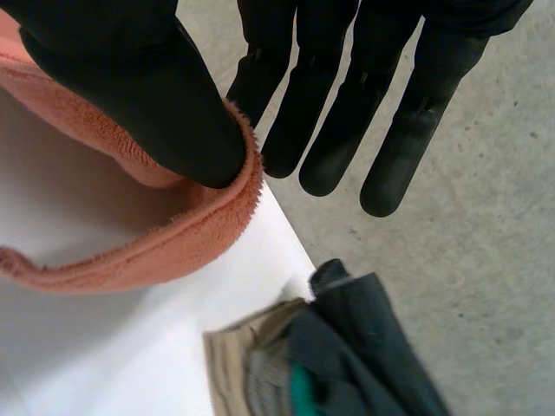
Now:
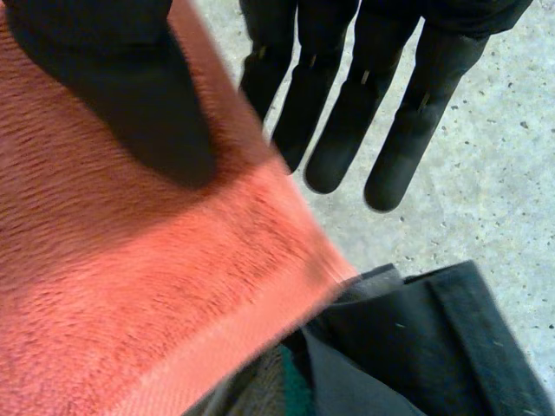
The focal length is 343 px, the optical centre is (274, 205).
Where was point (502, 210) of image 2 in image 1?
[520, 207]
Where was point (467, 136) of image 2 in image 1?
[481, 150]
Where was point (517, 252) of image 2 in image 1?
[539, 241]
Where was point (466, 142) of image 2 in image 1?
[481, 155]
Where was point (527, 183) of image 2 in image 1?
[541, 183]
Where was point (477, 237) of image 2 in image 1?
[499, 231]
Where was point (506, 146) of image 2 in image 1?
[517, 155]
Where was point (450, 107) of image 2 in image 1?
[463, 128]
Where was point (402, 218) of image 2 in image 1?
[431, 220]
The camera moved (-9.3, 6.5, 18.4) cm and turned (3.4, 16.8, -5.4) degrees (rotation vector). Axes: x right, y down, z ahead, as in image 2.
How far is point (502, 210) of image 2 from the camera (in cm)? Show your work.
Same point in image 1: (520, 207)
Lens distortion: small
Without the rotation = (520, 207) rotated by (-3.4, -16.8, 5.4) degrees = (390, 241)
Disparity in x = 390 - 502 = -112 px
Pixels from centre = 390 - 274 = 116 px
Depth = (focal length * move right - pixels from centre * move ahead) / disparity = (343 * (-9.3) - 116 * 18.4) / (-112) = (-3189.9 - 2134.4) / (-112) = -5324.3 / (-112) = 47.5 cm
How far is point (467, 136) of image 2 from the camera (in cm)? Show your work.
Same point in image 1: (481, 150)
Lens distortion: small
Without the rotation = (481, 150) rotated by (-3.4, -16.8, 5.4) degrees = (364, 189)
Disparity in x = 364 - 467 = -103 px
Pixels from centre = 364 - 274 = 90 px
Depth = (focal length * move right - pixels from centre * move ahead) / disparity = (343 * (-9.3) - 90 * 18.4) / (-103) = (-3189.9 - 1656) / (-103) = -4845.9 / (-103) = 47.0 cm
